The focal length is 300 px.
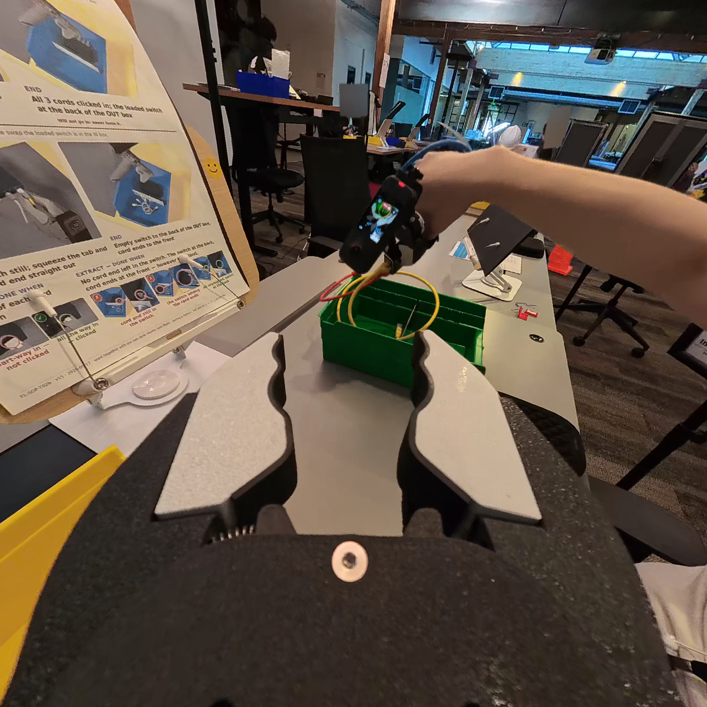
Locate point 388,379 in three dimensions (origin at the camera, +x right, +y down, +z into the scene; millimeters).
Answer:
(64, 48, 546)

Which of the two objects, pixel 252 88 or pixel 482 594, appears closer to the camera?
pixel 482 594

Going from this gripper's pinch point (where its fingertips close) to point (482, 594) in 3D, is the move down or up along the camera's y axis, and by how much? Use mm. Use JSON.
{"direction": "down", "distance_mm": 46}

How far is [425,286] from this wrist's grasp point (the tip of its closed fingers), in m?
0.883

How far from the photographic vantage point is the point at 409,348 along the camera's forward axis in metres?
0.481

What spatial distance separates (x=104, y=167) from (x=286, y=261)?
2.410 metres

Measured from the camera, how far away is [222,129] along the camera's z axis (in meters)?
1.640

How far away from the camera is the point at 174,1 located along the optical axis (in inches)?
149.86

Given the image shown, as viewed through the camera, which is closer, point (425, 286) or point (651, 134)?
point (425, 286)

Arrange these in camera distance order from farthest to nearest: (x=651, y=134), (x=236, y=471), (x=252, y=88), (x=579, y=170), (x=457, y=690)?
(x=252, y=88) > (x=651, y=134) > (x=579, y=170) > (x=236, y=471) > (x=457, y=690)

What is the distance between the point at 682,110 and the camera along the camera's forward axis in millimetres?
4762

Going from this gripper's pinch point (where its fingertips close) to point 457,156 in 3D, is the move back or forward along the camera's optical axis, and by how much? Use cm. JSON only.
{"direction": "forward", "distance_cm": 21.1}

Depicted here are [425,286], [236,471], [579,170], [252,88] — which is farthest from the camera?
[252,88]

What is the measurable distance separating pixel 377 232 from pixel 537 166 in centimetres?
18.7

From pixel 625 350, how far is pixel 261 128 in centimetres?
346.2

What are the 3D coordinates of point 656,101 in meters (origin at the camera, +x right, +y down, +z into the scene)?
(4.951, -4.121, 4.843)

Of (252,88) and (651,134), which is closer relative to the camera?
(651,134)

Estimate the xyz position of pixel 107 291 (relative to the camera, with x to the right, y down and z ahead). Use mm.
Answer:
(-249, -63, 301)

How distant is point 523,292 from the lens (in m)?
1.022

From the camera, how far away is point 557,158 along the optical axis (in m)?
2.410

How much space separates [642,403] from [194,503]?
2.339 meters

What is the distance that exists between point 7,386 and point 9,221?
0.439 feet

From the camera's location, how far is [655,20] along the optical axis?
12.889 feet

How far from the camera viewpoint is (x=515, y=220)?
2.712 ft

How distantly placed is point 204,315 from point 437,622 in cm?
41.2

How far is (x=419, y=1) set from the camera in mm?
4720

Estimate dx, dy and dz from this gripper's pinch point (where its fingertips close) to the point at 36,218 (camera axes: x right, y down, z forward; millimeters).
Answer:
(-270, -107, 110)
